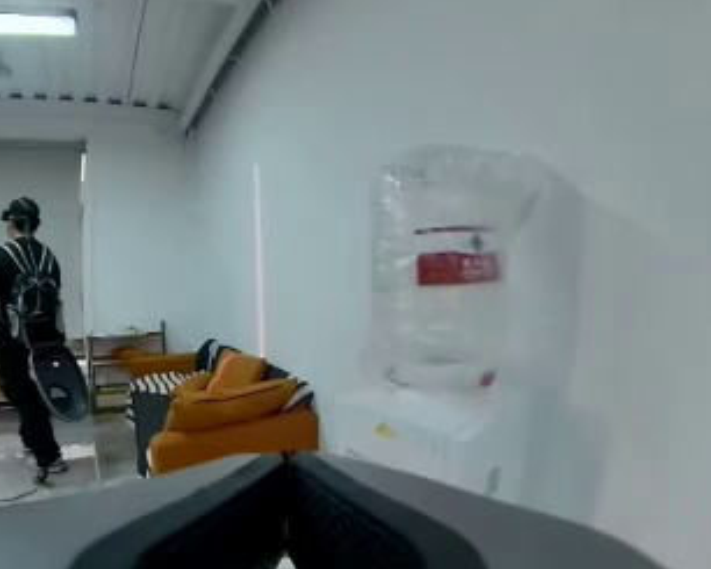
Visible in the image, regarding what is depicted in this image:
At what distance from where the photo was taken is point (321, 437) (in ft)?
4.909

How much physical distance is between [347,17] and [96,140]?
2989mm

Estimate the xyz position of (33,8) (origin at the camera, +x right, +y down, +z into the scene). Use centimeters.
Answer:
(-165.9, -154.1, 110.0)

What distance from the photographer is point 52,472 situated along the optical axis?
150.4 centimetres

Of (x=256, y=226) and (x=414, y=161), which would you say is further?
(x=256, y=226)

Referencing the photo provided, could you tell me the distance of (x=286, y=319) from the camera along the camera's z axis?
1.752 metres

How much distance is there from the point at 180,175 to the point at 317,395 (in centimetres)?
294.6

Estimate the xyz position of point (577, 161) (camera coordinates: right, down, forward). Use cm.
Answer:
(49.6, -26.6, 71.2)

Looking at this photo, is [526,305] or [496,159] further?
[526,305]

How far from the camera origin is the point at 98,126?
2794 mm

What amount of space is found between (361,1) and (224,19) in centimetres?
145.3

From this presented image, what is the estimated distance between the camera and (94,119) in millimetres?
2759

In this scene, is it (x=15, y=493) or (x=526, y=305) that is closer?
(x=526, y=305)

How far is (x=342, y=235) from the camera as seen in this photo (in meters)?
1.381

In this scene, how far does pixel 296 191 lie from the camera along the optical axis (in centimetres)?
166.4

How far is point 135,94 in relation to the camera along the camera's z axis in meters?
2.800

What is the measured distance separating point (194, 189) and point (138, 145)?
2.563 ft

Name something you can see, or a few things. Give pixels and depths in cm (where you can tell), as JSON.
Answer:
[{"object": "red label", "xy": [458, 261], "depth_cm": 67.3}, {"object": "water bottle", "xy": [463, 337]}]
